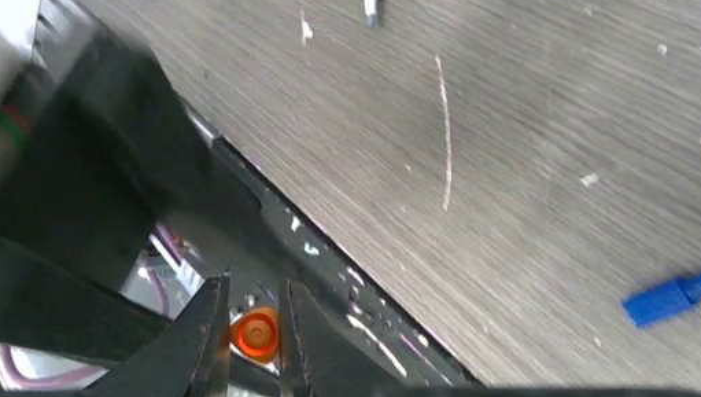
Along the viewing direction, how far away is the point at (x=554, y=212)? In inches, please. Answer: 11.2in
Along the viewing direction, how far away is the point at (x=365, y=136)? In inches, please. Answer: 13.8in
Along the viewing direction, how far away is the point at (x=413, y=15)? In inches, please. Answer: 12.8in
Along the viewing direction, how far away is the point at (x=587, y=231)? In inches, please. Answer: 10.9in
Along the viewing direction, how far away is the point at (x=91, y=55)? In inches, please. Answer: 5.4in
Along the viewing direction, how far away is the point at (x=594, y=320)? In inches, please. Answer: 10.9in
